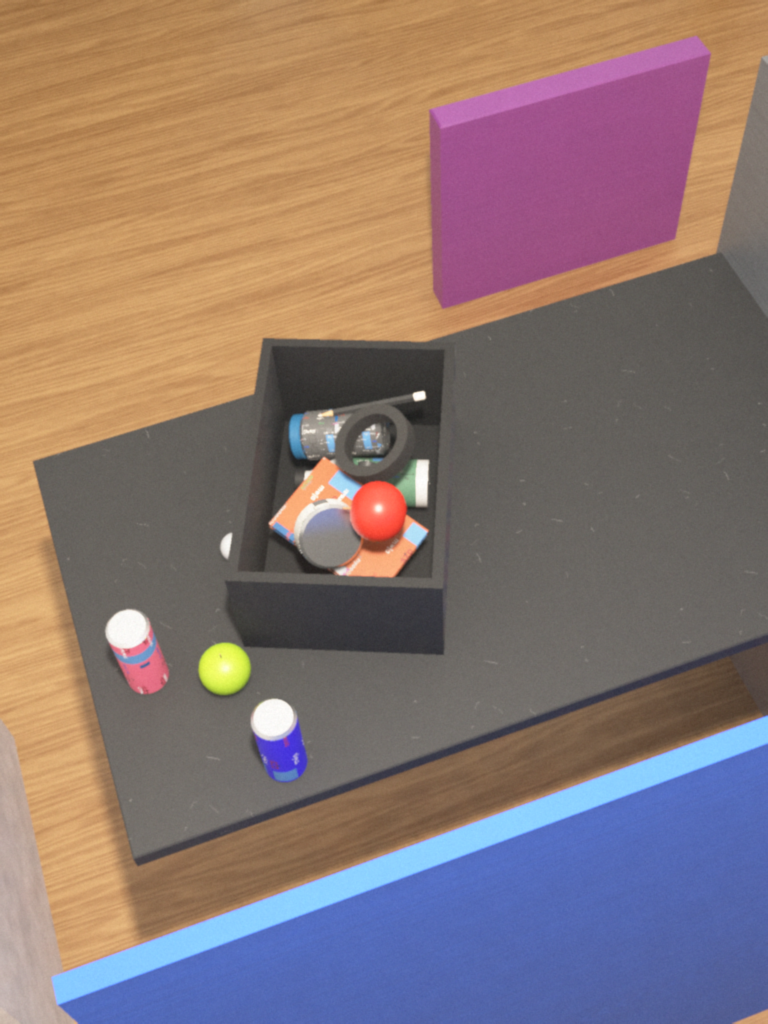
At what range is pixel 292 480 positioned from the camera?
1.827 metres

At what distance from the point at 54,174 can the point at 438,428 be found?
76.33 inches

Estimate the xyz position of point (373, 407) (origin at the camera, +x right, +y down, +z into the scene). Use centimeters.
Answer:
(-1.4, -13.7, 169.6)

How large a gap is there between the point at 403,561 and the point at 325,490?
0.463ft

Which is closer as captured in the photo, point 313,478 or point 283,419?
point 313,478

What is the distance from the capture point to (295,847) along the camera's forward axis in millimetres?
2359

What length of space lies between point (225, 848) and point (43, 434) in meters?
1.069

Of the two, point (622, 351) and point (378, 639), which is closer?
point (378, 639)

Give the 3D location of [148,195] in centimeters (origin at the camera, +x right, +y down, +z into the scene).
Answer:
(-60.3, -81.0, 332.3)

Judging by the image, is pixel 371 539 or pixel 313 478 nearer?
pixel 371 539

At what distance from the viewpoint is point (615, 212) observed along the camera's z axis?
2995 mm

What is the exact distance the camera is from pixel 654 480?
5.911 ft

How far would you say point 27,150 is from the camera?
3.440m

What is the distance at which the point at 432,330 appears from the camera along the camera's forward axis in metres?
3.027

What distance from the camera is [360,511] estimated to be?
1582 millimetres

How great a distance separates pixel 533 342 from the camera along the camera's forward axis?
1.950m

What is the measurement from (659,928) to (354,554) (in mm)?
574
